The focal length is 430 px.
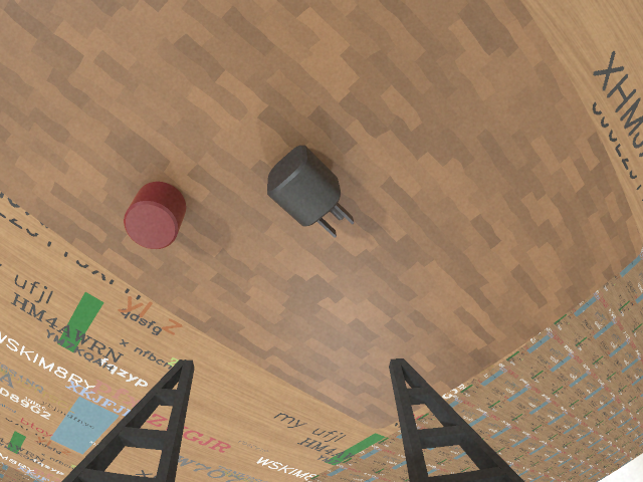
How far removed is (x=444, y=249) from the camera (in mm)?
282

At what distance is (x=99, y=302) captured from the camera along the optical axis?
11.46 inches

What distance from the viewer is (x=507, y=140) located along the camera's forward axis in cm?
24.0

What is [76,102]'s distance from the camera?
208 millimetres

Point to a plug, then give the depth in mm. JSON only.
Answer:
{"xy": [306, 189], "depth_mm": 213}

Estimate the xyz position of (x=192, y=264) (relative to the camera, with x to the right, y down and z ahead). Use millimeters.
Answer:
(-84, 16, 276)

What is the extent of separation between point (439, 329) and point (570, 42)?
225 mm

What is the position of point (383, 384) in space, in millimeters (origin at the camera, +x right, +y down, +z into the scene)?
(54, 123, 360)

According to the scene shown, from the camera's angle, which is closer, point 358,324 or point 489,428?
point 358,324

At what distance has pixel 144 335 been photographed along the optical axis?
312 mm

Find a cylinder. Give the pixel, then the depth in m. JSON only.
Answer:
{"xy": [155, 215], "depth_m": 0.223}

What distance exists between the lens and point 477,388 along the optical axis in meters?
1.960

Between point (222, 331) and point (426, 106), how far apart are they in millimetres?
210

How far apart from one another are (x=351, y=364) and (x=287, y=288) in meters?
0.095

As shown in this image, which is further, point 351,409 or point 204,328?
point 351,409

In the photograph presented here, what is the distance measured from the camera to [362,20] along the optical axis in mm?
199

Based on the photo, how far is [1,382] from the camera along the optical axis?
34.6 centimetres

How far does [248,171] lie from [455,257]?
0.149 meters

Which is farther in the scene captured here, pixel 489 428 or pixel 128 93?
pixel 489 428
